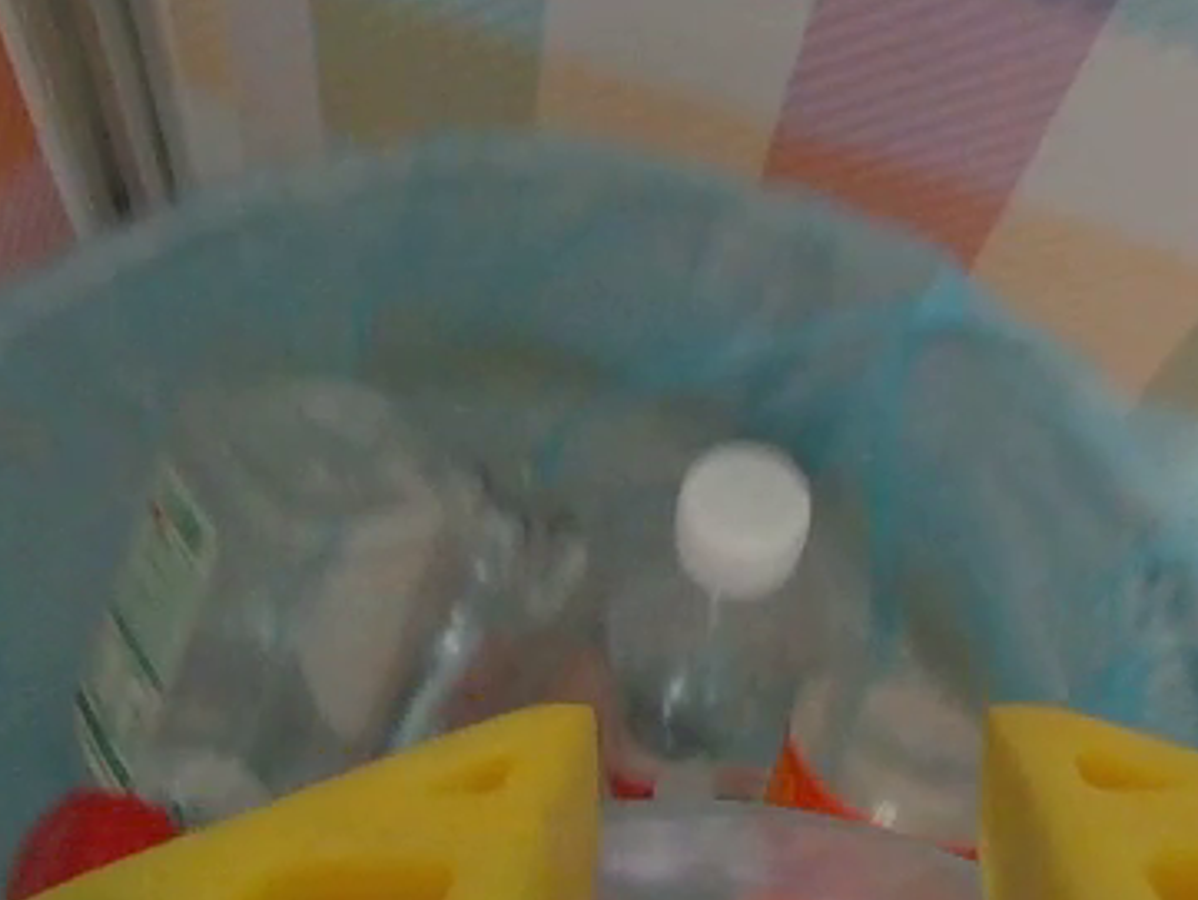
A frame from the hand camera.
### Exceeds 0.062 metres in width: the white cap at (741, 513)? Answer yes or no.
No.

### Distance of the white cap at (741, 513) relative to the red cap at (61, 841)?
About 0.152 metres.

